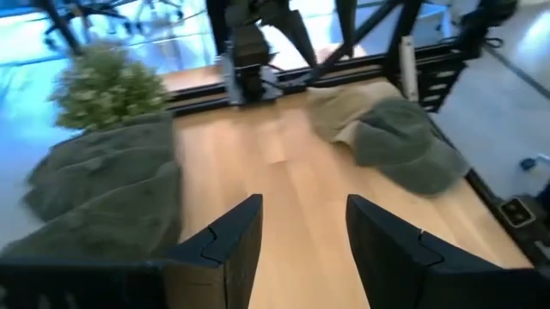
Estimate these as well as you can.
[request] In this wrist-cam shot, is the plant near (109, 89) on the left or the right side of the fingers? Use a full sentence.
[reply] To bring the tool in line with the plant near (109, 89), nudge it left.
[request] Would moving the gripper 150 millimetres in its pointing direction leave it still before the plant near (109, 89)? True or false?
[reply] true
